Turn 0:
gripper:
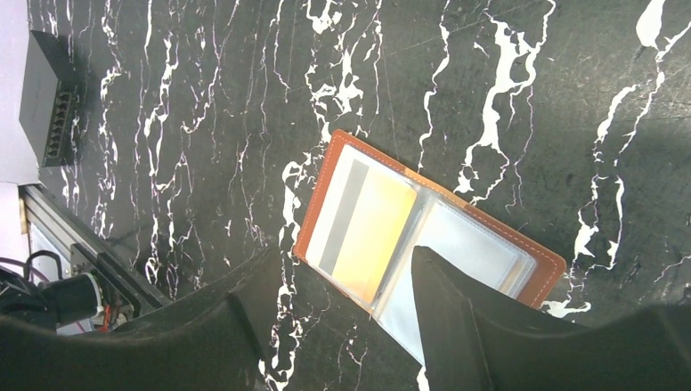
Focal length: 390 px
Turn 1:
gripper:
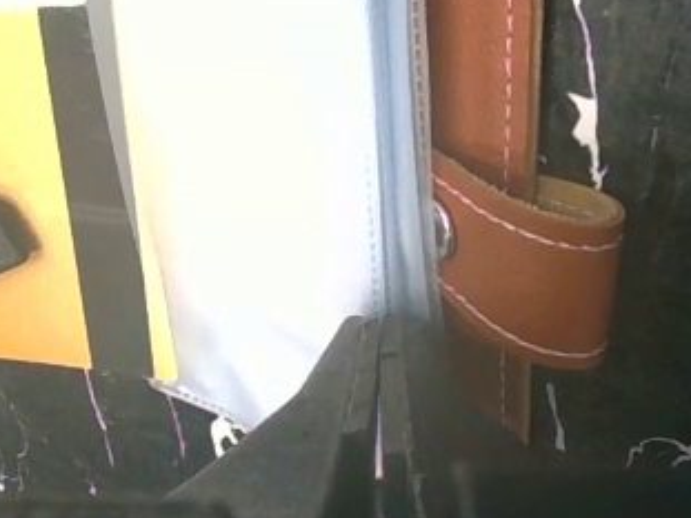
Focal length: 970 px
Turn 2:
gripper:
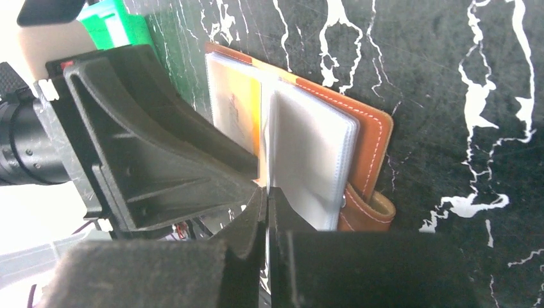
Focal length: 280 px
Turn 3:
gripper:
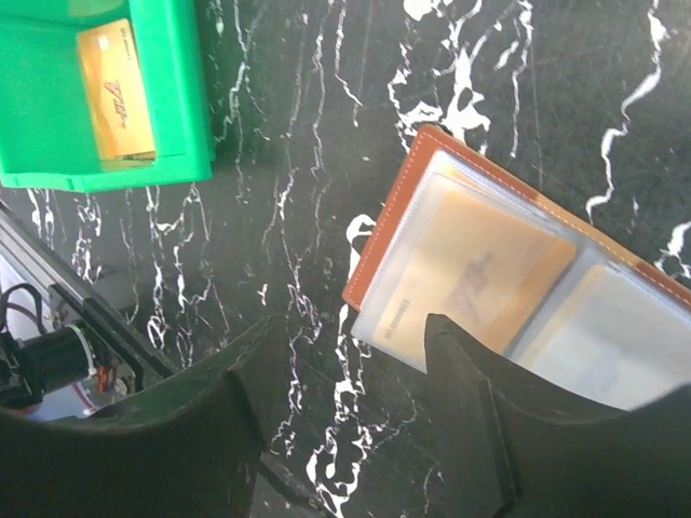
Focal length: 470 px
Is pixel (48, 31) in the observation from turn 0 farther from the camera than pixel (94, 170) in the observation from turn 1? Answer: Yes
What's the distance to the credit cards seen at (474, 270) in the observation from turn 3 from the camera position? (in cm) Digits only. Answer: 19.2
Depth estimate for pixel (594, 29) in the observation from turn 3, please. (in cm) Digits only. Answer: 15.7
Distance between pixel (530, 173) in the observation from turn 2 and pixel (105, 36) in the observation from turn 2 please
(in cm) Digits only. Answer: 40.8
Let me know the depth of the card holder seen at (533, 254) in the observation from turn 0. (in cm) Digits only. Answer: 19.2
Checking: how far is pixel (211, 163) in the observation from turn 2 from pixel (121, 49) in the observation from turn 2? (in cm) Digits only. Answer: 9.0
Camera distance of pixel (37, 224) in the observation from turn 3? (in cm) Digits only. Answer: 55.5
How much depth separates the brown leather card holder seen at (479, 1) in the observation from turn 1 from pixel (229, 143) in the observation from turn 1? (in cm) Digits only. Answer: 2.4
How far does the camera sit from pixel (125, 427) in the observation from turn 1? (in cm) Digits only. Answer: 22.6
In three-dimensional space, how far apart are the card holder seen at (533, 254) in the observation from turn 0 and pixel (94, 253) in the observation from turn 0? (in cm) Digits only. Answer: 57.6
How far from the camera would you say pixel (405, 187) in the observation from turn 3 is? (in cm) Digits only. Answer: 21.8
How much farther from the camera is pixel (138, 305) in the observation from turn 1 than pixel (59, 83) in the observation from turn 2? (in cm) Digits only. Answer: 3.6
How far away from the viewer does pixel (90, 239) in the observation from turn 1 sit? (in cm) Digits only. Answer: 17.0
